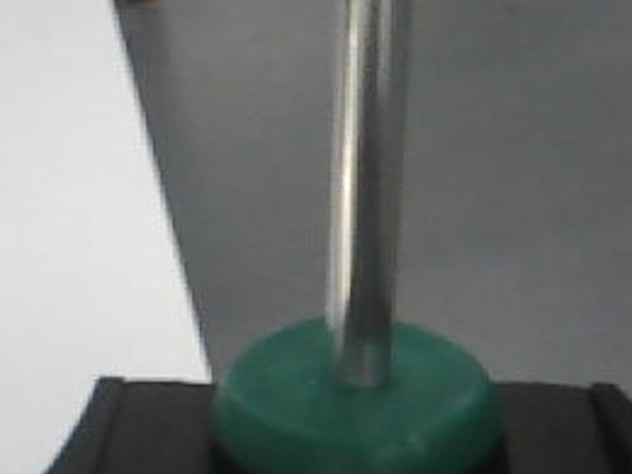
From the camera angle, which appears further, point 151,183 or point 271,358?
point 151,183

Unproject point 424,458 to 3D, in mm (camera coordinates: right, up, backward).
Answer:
(9, -18, -98)

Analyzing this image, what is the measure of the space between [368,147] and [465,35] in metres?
1.80

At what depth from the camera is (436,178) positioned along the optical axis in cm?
167.9

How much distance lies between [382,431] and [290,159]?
5.283 feet

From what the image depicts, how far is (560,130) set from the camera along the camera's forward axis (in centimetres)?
171.0

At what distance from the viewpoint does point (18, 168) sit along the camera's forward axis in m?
0.69

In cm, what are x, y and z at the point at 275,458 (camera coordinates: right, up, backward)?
(-0.3, -1.8, -9.8)

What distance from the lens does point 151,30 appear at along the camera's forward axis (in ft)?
6.21

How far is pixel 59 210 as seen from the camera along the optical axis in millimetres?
664

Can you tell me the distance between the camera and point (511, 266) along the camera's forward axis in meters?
1.57

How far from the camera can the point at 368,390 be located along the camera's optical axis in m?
0.10

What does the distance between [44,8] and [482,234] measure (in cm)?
93.3

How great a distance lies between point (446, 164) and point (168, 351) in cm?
113.5

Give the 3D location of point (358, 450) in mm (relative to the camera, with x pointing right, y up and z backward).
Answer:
(3, -17, -97)

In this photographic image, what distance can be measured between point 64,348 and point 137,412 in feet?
1.68

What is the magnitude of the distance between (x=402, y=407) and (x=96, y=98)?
25.21 inches

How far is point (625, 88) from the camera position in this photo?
1747 millimetres

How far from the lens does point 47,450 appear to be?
569mm
